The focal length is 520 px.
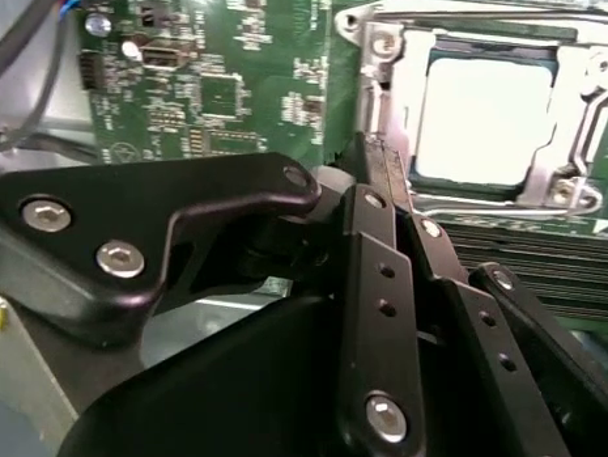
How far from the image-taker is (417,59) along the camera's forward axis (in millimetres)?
164

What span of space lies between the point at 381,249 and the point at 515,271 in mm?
130

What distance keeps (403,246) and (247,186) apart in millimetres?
41

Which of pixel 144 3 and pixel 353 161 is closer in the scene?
pixel 353 161

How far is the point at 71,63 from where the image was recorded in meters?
0.20

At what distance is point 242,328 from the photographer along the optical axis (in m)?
0.08

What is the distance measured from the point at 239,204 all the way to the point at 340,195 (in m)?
0.04

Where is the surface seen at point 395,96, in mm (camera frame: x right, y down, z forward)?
(31, -45, 172)

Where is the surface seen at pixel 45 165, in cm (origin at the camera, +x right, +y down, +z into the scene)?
(-11.6, -2.8, 23.7)

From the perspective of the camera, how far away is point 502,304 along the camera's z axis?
0.11m

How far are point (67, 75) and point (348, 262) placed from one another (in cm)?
16.9

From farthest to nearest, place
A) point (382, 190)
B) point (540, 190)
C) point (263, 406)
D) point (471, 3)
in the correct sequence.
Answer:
point (540, 190) > point (471, 3) > point (382, 190) > point (263, 406)

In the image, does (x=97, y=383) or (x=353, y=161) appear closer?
(x=97, y=383)

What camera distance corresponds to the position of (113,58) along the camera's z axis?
18.7cm

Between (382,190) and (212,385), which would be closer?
(212,385)

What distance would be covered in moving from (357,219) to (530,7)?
102 millimetres

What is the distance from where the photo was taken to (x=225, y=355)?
74 mm

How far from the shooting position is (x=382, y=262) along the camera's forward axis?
0.10 m

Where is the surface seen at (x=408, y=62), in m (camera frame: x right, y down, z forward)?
(0.034, -0.054, 0.165)

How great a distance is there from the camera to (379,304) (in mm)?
84

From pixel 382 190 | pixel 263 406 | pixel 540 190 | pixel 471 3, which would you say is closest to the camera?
pixel 263 406

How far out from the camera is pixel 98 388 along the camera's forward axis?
0.230ft

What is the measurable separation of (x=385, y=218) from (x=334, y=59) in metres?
0.08
